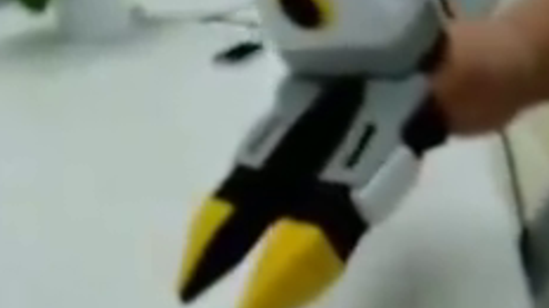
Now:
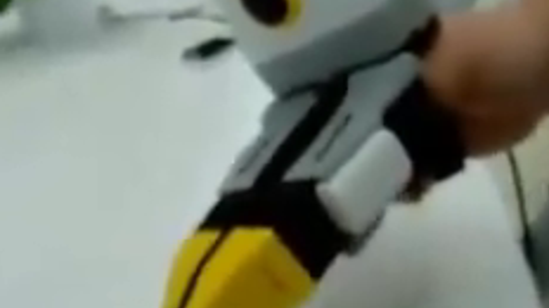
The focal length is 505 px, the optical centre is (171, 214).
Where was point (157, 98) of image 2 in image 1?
[190, 98]
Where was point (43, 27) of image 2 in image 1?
[78, 26]
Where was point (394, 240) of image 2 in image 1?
[401, 232]
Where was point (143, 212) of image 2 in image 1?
[180, 201]
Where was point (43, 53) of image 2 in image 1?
[79, 51]
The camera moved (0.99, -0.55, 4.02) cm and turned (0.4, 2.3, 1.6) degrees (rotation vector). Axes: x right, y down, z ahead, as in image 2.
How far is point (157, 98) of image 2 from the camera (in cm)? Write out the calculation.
Same point in image 1: (190, 98)
Lens distortion: small
Without the rotation = (190, 98) rotated by (-0.4, -2.3, -1.6) degrees = (167, 102)
Disparity in x = 167 - 157 = 10 px
Pixels from centre = 167 - 171 = -4 px
Depth = (focal length * move right - pixels from centre * move ahead) / disparity = (505 * 0.99 - (-4) * 4.02) / 10 = (499.95 - (-16.08)) / 10 = 516.03 / 10 = 51.6 cm
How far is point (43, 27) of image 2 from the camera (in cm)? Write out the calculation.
Same point in image 1: (78, 26)
Lens distortion: too large to triangulate
Estimated depth: about 76.0 cm
